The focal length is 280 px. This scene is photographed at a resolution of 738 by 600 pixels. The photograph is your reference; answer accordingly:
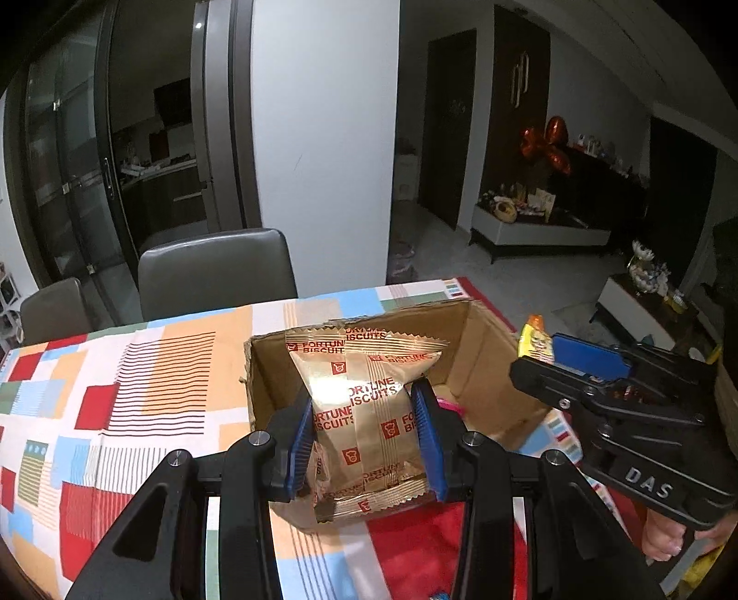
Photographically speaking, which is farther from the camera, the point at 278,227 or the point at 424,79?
the point at 424,79

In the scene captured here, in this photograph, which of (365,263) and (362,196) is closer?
(362,196)

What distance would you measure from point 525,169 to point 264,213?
7.279 ft

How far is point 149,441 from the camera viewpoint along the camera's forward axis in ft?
0.905

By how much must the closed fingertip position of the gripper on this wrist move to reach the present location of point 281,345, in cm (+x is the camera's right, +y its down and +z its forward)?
(-7.4, -0.7, 11.1)

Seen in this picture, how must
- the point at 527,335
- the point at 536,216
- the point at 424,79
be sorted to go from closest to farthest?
the point at 527,335 < the point at 536,216 < the point at 424,79

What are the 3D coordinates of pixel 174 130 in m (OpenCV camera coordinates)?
(-2.264, -2.169, 2.251)

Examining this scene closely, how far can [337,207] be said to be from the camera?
3.955ft

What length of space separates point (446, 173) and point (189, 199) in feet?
9.190

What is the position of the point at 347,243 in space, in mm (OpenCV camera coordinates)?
(-88, -338, 1335)

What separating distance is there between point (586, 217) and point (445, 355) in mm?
3249

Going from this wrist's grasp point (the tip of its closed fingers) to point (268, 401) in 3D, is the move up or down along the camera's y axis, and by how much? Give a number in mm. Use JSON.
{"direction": "down", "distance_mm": 48}

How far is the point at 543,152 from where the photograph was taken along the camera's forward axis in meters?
1.778

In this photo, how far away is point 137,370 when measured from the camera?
36.5cm

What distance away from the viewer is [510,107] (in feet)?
5.338

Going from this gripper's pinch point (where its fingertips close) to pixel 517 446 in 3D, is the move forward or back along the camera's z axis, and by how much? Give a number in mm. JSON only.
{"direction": "forward", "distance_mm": 85}

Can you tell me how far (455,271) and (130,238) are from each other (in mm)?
2120

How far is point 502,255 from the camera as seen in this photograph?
7.474ft

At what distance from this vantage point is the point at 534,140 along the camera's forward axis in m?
1.735

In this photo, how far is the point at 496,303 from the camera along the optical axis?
1762mm

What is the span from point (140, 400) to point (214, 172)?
1199 millimetres

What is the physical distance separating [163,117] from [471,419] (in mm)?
3886

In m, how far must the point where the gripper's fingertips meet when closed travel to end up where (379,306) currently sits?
0.390

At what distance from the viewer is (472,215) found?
7.388ft

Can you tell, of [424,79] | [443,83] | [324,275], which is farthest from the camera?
[424,79]

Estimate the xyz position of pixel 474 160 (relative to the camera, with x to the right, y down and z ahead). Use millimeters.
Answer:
(950, -1343, 2095)

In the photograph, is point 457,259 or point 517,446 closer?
point 517,446
